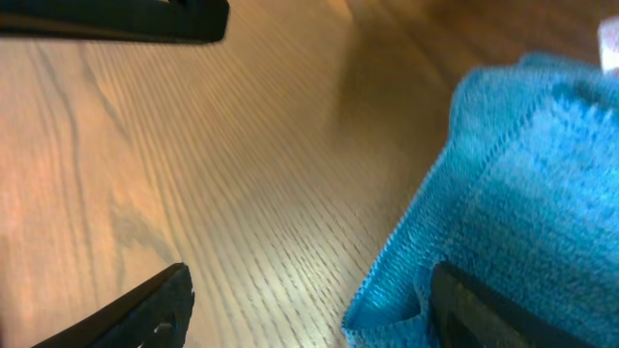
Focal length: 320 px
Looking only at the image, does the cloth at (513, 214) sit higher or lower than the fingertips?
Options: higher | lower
higher
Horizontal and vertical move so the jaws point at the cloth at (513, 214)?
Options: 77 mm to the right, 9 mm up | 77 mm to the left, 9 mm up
77 mm to the right, 9 mm up
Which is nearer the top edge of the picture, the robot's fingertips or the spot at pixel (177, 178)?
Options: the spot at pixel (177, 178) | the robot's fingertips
the spot at pixel (177, 178)
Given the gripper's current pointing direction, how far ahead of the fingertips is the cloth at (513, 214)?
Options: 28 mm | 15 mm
28 mm
